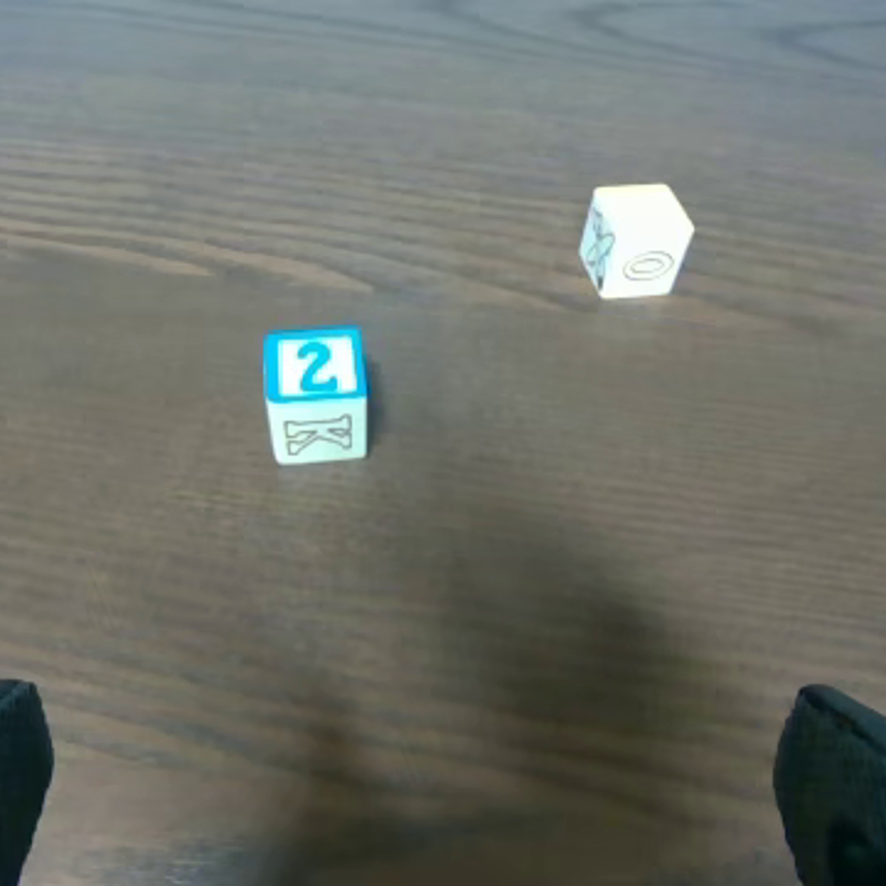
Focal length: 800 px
left or right from the fingertips to the block at (316, 380): left
gripper advance needed to reach the block at (316, 380): 150 millimeters
